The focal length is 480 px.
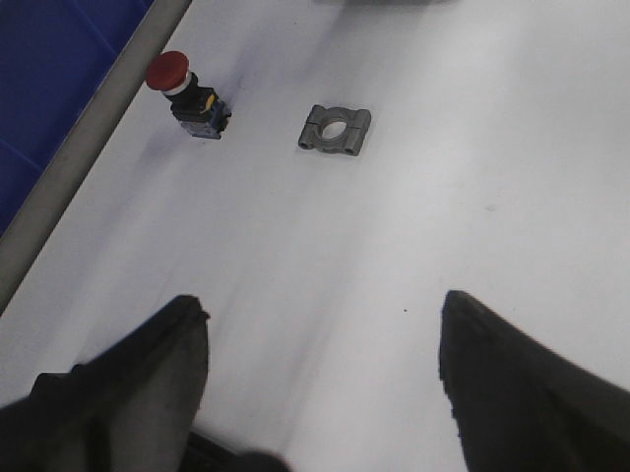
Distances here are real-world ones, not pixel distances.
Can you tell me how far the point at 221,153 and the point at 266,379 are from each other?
20.3 cm

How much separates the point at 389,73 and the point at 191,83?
16.5 cm

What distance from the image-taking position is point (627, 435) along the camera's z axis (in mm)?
60

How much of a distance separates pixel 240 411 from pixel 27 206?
0.275 metres

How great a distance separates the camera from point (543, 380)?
7.5cm

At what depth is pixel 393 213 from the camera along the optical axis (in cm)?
34.7

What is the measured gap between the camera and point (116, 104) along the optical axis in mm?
497

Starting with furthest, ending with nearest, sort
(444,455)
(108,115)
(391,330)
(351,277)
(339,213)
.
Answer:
(108,115)
(339,213)
(351,277)
(391,330)
(444,455)

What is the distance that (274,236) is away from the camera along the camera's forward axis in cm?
37.3

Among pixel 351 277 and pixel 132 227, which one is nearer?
pixel 351 277

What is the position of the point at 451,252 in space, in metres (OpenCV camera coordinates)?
(0.090, 0.025, 0.320)

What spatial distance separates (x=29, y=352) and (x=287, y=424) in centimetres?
23.9

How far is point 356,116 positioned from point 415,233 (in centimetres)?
11.0

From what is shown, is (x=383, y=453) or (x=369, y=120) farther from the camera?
(x=369, y=120)

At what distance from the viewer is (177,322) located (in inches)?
3.90

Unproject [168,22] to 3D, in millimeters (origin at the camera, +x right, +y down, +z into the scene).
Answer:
(-163, -213, 538)

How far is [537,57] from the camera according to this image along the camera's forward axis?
1.201 feet

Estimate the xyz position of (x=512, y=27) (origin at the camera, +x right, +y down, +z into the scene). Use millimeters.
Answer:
(157, -149, 388)

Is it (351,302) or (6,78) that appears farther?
(6,78)

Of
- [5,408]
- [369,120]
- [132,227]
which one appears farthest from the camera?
[132,227]

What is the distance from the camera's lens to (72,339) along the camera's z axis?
0.392 metres

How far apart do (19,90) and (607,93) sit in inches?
18.05

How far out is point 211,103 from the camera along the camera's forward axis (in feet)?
1.368
